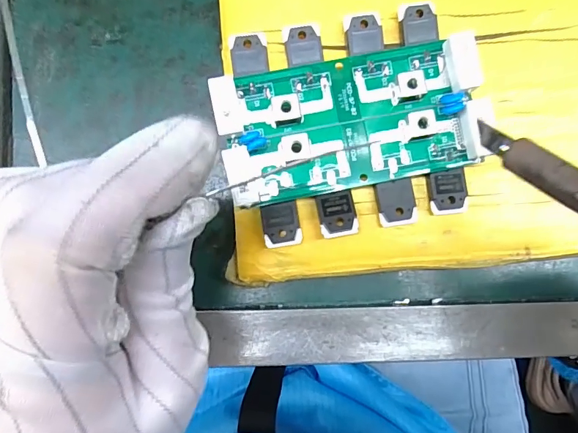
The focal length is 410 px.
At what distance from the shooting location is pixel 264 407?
27.6 centimetres

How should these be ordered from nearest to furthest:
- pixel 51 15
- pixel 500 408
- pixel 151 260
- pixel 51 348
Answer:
1. pixel 51 348
2. pixel 151 260
3. pixel 51 15
4. pixel 500 408

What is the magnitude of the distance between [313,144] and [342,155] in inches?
0.49

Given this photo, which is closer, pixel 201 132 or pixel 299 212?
pixel 201 132

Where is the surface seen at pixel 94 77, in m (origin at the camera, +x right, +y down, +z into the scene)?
(-0.089, -0.064, 0.194)

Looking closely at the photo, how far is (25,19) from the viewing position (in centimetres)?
19.0

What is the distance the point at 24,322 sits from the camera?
0.085 meters

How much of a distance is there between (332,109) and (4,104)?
14.5cm

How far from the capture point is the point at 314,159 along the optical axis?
168 millimetres

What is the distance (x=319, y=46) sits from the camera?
0.174 metres

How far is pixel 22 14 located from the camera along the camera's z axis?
0.623 ft

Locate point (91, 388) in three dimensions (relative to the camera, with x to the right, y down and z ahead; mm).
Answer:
(-46, 40, 98)

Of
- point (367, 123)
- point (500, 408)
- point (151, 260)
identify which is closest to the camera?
point (151, 260)

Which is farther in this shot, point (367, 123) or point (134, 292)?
point (367, 123)

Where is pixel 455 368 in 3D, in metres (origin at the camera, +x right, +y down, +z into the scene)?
(0.140, 0.128, 0.341)

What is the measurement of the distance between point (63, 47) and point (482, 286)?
22.2 cm

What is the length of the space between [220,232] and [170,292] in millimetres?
74

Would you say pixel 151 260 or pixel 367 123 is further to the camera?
pixel 367 123

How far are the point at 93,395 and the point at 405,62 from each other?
0.158 meters

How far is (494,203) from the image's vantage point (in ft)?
0.574

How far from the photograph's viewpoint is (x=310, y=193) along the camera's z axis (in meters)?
0.169

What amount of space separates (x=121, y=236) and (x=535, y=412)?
0.417m

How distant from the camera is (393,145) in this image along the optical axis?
16.9 centimetres
